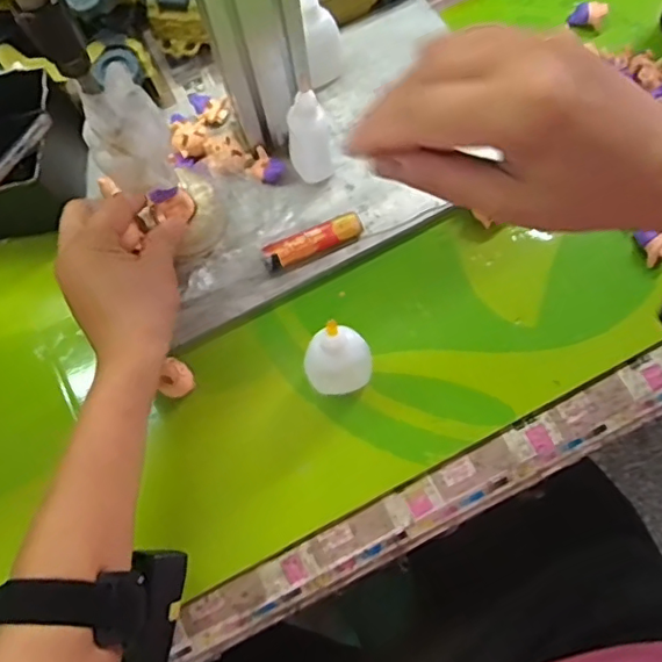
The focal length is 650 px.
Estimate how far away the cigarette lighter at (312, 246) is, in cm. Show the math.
Edge pixels: (264, 262), (362, 223)
Physical size ≈ 8.2 cm
Apparent size = √((362 - 264)² + (262 - 223)²) = 105 px
Depth = focal length · physical size / apparent size = 650 · 8.2 / 105 = 50.8 cm
